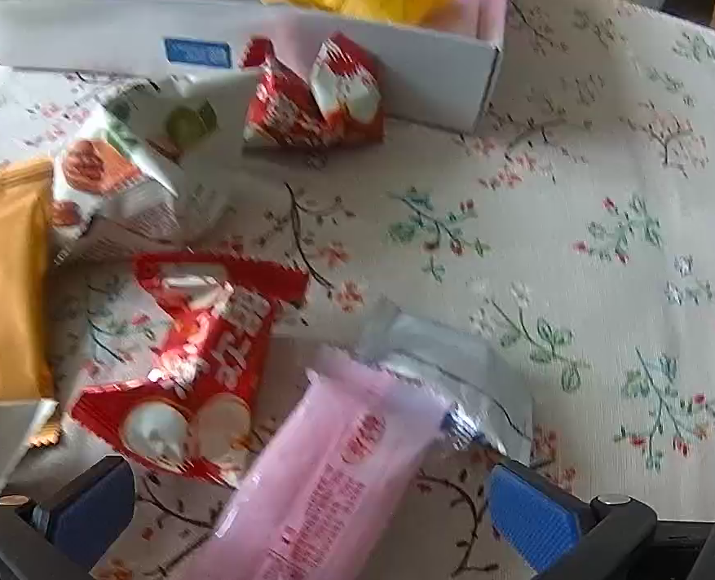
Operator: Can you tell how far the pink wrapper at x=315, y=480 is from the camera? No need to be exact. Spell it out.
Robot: Fourteen centimetres
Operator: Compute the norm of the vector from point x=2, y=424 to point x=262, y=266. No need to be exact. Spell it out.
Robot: Nine centimetres
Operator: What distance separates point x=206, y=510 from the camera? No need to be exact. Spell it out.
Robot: Sixteen centimetres
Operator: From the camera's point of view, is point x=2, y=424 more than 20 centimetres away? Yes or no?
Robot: No
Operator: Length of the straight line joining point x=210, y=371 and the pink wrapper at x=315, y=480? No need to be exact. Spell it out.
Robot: Four centimetres
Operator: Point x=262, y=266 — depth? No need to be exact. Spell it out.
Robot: Seventeen centimetres
